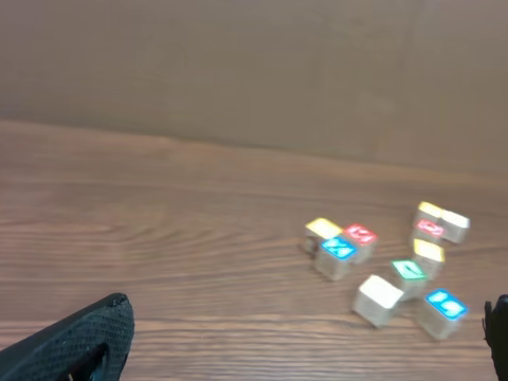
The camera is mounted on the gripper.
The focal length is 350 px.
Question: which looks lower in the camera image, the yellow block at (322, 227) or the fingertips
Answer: the fingertips

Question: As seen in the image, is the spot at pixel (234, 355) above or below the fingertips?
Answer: below

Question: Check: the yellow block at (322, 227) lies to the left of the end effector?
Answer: no

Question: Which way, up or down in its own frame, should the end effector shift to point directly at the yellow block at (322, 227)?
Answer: down

